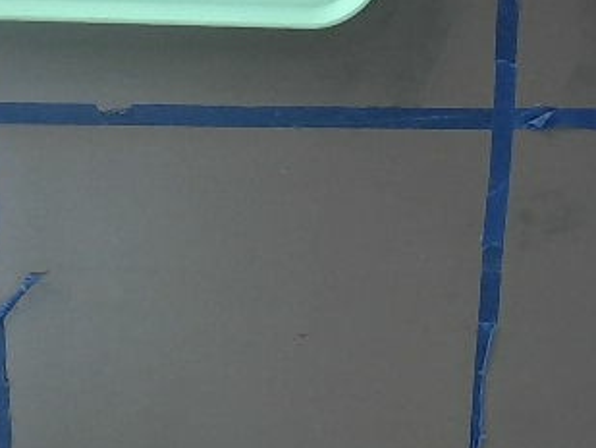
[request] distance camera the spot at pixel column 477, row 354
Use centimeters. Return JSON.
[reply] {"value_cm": 44.9}
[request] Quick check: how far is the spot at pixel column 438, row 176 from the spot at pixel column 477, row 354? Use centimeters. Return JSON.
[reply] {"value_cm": 9.4}
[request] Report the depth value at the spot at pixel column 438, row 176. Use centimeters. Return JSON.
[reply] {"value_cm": 42.8}
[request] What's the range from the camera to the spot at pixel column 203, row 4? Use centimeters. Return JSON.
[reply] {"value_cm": 40.6}
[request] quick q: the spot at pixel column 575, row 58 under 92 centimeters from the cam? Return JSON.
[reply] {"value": true}
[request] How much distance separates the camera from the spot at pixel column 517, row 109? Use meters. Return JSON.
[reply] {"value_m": 0.421}
